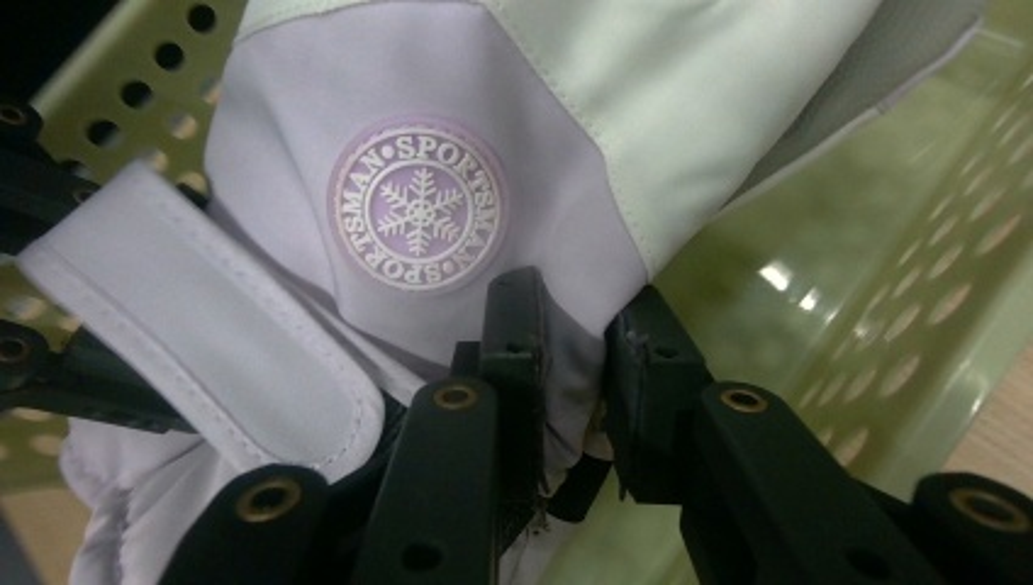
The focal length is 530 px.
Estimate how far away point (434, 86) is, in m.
0.085
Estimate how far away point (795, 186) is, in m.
0.163
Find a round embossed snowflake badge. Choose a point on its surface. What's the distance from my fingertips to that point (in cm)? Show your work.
Where the fingertips would meet: at (557, 323), depth ≈ 11.2 cm
Round embossed snowflake badge: at (417, 210), depth ≈ 9.0 cm
Forward = object depth - fingertip depth = 9.0 - 11.2 = -2.2 cm
Right of the fingertips ≈ -2.5 cm
Down from the fingertips ≈ -2.0 cm
Straight-line distance = √(forward² + right² + down²) = √((-2.2)² + (-2.5)² + (-2.0)²) = 3.9 cm
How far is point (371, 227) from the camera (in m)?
0.090
